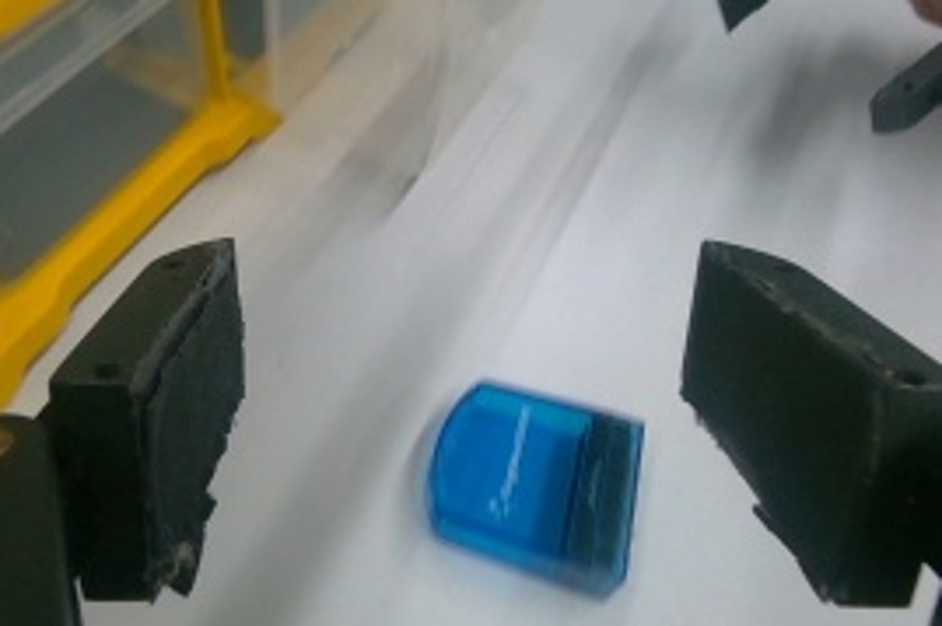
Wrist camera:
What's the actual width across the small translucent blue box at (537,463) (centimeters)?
5.9 centimeters
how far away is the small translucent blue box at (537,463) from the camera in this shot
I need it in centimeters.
22.7 centimeters
